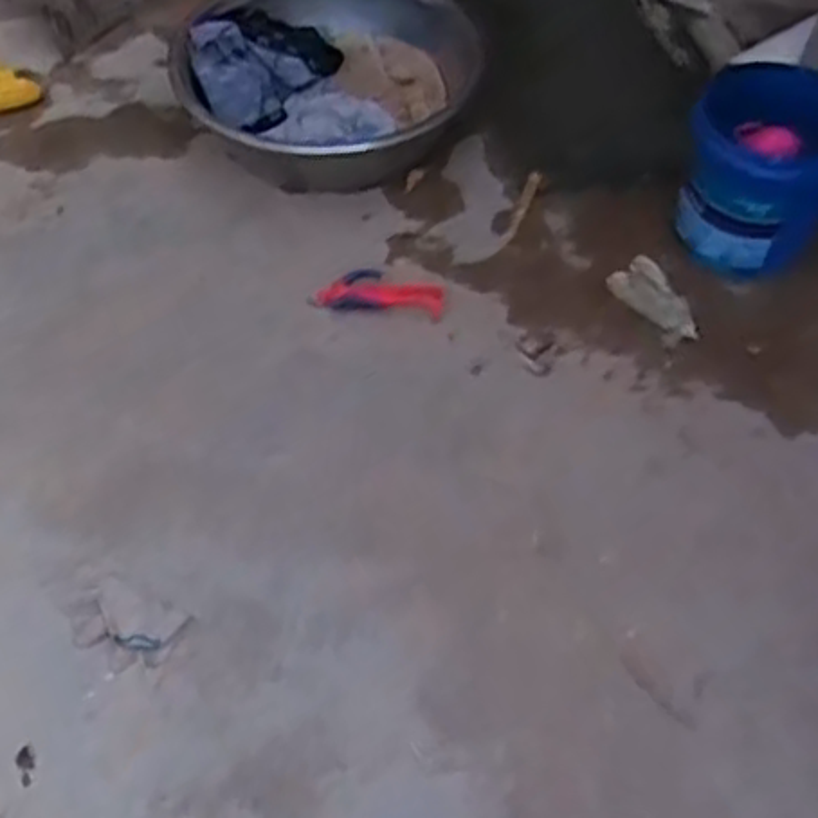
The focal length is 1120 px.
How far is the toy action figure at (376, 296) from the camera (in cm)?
189.7
